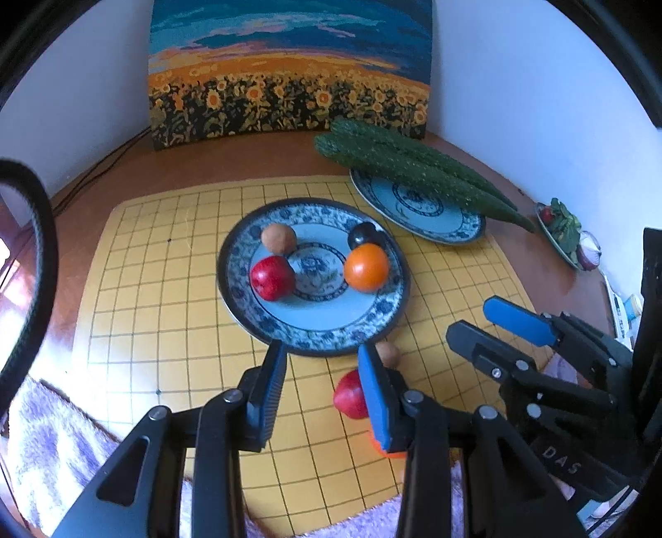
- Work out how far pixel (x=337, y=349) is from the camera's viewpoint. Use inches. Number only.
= 6
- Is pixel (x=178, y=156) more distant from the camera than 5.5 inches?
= Yes
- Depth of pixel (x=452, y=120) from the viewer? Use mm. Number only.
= 415
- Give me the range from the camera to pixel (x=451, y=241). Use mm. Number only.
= 225
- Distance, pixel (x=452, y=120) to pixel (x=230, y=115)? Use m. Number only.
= 0.45
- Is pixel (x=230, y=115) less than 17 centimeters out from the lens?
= No
